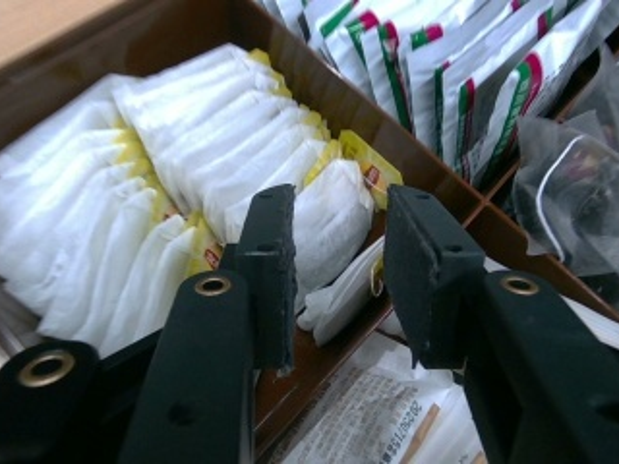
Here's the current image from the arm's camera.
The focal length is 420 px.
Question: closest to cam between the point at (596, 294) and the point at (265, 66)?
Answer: The point at (596, 294) is nearer the lens.

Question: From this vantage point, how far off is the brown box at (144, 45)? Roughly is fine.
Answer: 0.15 m, roughly.

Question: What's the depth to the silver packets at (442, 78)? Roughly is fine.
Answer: I'd say 0.14 m.

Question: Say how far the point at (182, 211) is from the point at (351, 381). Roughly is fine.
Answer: They're about 0.08 m apart.

